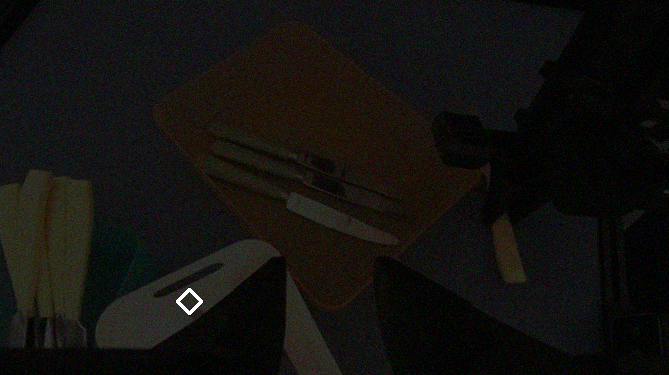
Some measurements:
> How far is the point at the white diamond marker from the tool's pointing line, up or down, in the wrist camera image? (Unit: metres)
0.117 m down
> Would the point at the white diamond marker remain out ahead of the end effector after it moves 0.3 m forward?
nope
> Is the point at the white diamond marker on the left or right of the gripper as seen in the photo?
left
